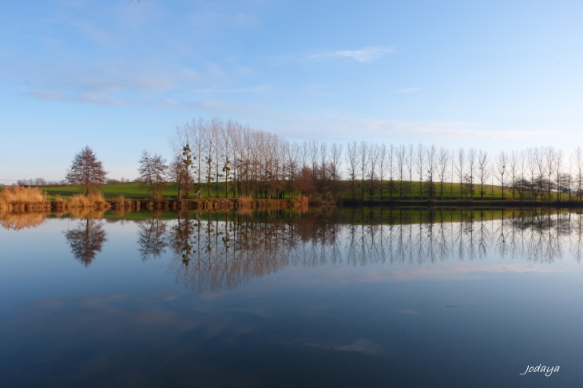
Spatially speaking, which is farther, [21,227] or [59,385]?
[21,227]

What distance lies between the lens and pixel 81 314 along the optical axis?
6.77m

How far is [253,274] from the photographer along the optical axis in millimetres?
9688

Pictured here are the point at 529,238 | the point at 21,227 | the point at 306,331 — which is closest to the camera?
the point at 306,331

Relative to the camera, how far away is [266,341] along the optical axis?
18.1 feet

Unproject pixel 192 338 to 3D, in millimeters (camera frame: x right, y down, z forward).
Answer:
(-1353, 1978, 5625)

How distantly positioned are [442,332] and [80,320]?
551 centimetres

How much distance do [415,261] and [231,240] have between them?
7.05 meters

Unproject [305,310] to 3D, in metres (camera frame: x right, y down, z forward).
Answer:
(0.24, 1.97, 6.90)

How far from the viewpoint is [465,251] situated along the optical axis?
13.5 meters

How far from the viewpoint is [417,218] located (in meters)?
30.8

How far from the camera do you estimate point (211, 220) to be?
85.0ft

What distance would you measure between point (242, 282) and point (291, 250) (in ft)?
14.9

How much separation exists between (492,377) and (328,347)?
1.92 metres

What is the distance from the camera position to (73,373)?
463 centimetres

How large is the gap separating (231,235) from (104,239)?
4.98 metres

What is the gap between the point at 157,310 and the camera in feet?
22.6

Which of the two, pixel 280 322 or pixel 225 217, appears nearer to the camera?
pixel 280 322

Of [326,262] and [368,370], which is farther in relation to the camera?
[326,262]

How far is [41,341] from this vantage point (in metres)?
5.57

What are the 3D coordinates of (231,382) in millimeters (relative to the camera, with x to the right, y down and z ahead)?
(-651, 2030, 4426)

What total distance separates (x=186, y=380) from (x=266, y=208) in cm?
4189

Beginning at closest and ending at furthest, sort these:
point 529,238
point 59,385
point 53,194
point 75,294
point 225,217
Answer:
point 59,385 → point 75,294 → point 529,238 → point 225,217 → point 53,194
